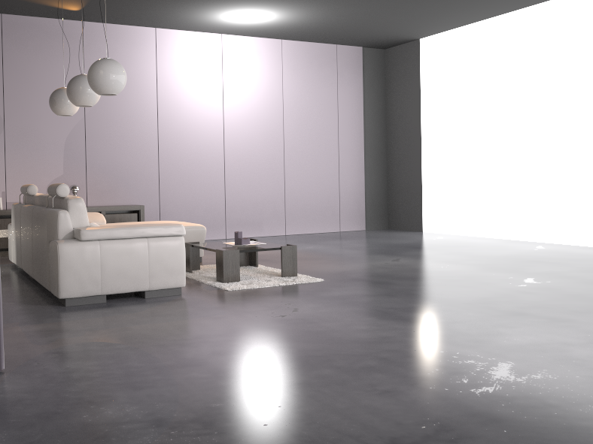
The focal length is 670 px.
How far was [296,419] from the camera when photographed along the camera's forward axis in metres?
2.39

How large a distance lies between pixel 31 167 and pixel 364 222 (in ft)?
17.2

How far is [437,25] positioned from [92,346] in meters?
7.51

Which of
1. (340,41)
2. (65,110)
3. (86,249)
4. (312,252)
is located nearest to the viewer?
(86,249)

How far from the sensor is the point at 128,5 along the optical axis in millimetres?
7869

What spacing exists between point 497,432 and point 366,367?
844 mm

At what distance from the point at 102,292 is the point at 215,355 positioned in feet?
5.67

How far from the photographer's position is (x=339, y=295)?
490cm

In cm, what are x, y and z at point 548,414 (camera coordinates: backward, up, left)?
(-243, -68, -89)

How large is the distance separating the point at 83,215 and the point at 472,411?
3.31m

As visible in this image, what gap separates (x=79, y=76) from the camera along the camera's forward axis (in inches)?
231

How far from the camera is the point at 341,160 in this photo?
10.7 metres

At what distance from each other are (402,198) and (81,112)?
5.19m

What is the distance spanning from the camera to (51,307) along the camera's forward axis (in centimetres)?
456

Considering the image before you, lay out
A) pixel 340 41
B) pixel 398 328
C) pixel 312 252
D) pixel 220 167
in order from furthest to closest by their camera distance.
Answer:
1. pixel 340 41
2. pixel 220 167
3. pixel 312 252
4. pixel 398 328

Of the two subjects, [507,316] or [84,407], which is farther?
[507,316]

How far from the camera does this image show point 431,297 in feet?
15.7

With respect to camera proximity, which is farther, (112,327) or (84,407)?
(112,327)

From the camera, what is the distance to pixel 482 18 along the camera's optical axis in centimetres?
907

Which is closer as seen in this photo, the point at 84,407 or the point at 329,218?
the point at 84,407

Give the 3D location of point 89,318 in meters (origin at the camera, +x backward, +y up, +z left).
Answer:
(-4.19, -0.61, 1.31)

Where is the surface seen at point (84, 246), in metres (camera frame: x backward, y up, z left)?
(-4.59, -0.17, 1.48)

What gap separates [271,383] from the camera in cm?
281
